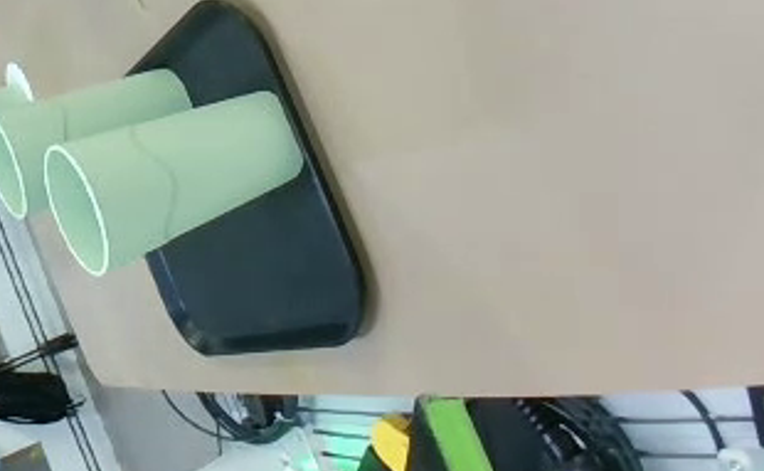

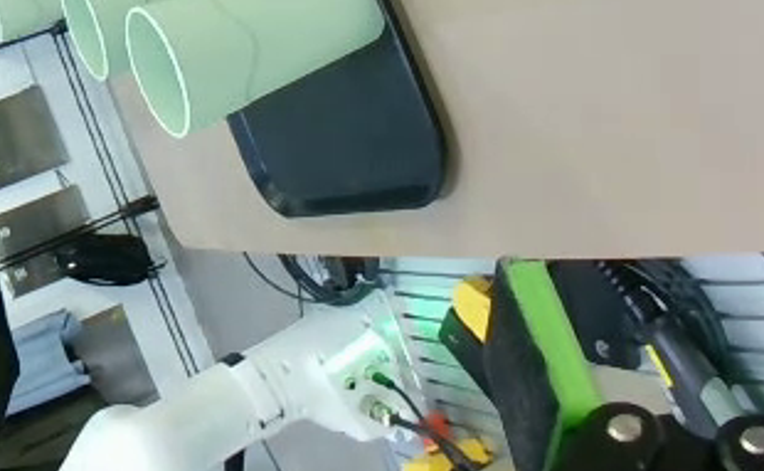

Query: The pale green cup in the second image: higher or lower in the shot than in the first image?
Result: Higher.
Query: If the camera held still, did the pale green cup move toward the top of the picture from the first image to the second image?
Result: Yes.
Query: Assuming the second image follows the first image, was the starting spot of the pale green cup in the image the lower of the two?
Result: Yes.
